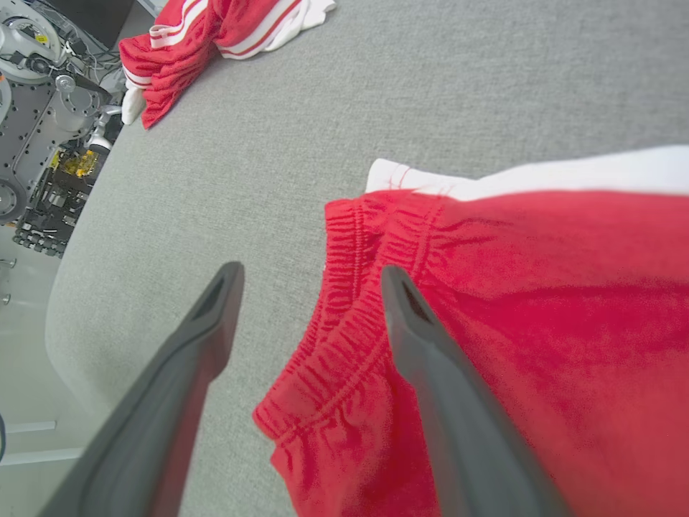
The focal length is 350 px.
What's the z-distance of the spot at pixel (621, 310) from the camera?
12.6 cm.
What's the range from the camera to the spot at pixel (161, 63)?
33.1 cm.
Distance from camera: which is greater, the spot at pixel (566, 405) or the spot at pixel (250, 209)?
The spot at pixel (250, 209).
